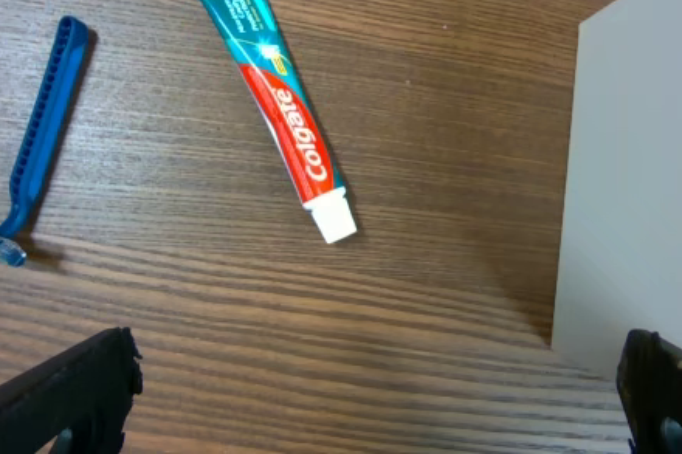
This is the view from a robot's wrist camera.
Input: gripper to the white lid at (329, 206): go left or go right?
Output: Left, no doubt.
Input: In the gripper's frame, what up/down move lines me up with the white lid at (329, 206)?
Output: It's 0.045 m down in the gripper's frame.
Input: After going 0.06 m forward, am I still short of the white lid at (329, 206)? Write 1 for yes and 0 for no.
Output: 1
